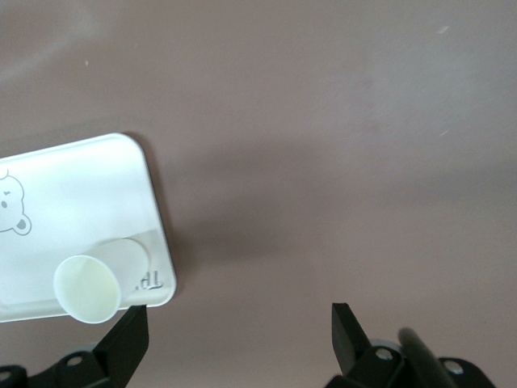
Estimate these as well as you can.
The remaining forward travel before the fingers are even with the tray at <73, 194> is 239 millimeters.
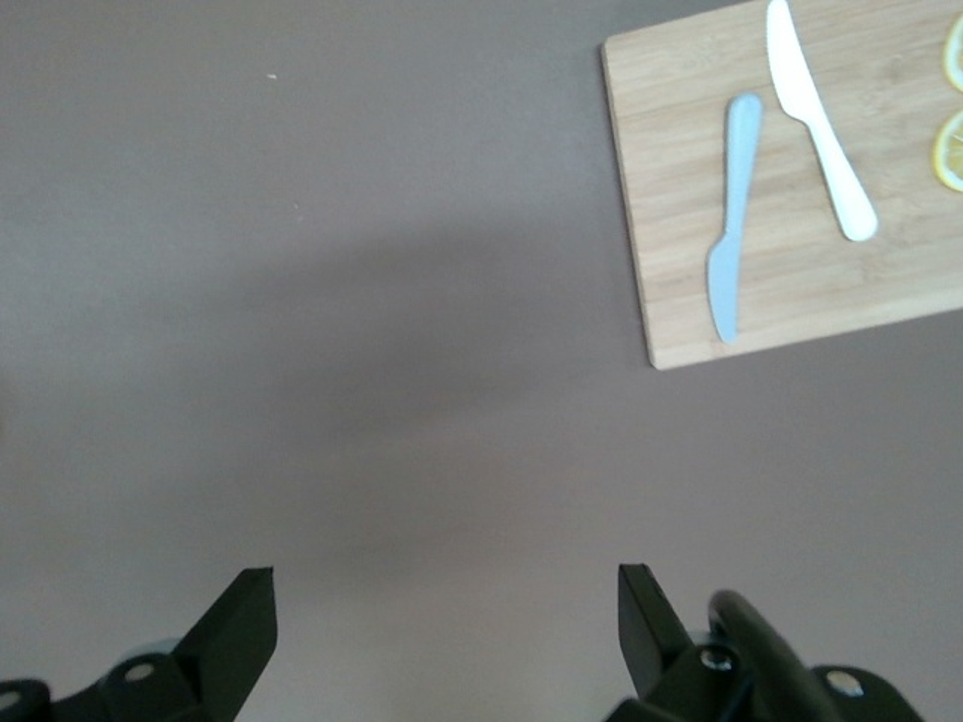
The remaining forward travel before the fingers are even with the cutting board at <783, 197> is 265 millimeters.
